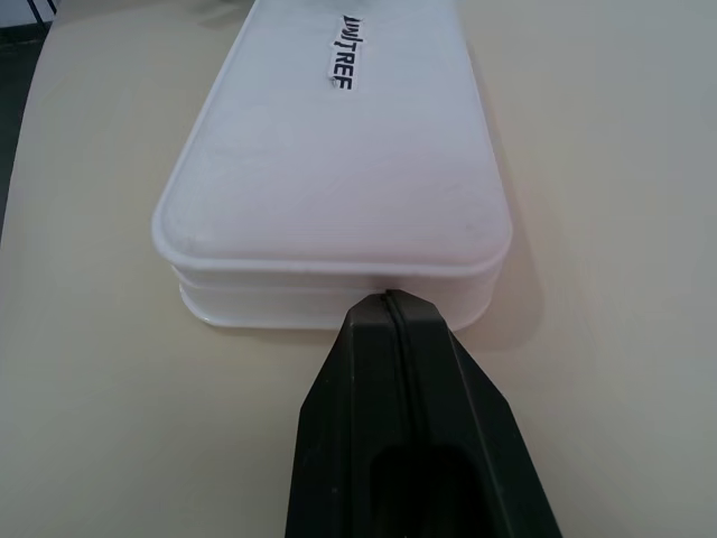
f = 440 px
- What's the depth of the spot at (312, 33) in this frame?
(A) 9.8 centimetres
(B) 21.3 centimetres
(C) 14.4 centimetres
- C
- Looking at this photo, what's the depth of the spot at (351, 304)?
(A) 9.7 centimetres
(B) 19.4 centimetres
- A
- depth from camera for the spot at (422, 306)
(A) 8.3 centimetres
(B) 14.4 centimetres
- A
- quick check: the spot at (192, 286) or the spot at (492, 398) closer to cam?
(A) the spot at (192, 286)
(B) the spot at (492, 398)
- B
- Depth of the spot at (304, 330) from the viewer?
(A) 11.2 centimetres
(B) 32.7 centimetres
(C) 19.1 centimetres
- A
